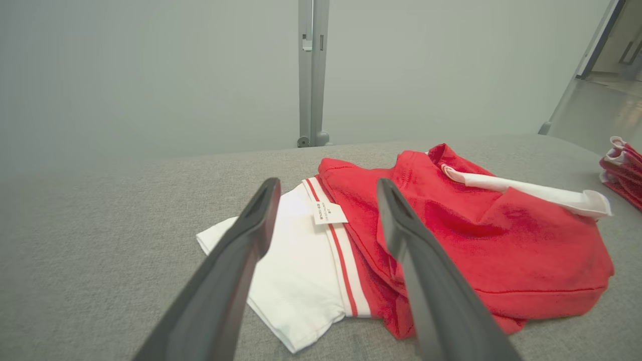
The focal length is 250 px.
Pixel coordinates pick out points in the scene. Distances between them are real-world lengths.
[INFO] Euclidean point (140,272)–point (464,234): 27.0 cm
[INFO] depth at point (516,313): 15.9 cm
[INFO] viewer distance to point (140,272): 19.4 cm
